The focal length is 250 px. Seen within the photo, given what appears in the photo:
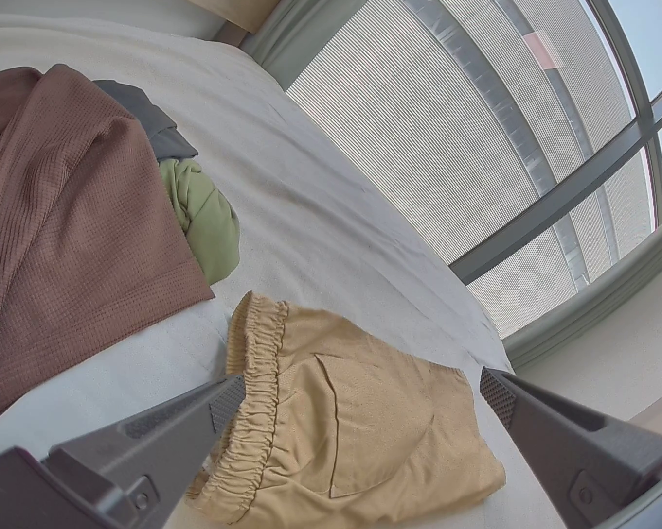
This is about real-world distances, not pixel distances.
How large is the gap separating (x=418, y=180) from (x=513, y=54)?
0.79 metres

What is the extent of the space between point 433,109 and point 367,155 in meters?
0.37

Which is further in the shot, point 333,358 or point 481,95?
point 481,95

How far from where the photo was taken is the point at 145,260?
0.15 meters

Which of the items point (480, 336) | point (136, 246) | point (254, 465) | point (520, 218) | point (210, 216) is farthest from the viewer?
point (520, 218)

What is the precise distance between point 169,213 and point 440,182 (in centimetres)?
125.0

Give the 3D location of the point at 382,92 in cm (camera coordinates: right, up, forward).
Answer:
(21.2, 76.0, 94.7)

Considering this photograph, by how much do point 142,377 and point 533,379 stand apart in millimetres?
2247

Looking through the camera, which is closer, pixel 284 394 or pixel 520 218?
pixel 284 394

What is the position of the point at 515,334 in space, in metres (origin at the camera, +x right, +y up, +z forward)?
(1.275, -0.512, 1.459)

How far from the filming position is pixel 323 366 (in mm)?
199

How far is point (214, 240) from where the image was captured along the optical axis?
0.21 metres

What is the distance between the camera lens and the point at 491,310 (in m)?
1.45

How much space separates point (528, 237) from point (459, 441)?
130.2 cm

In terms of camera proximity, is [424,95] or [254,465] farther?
[424,95]

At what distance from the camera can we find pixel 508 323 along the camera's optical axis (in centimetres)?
148.1

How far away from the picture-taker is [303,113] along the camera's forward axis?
2.974 ft

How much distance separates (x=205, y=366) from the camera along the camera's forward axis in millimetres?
155

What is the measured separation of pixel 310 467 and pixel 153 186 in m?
0.23

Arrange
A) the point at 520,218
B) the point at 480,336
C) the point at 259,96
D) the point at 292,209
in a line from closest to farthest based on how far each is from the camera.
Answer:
1. the point at 292,209
2. the point at 259,96
3. the point at 480,336
4. the point at 520,218

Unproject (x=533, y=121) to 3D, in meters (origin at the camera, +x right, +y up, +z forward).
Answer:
(1.002, 0.715, 0.897)

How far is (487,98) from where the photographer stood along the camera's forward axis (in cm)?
88.8

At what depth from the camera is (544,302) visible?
53.04 inches
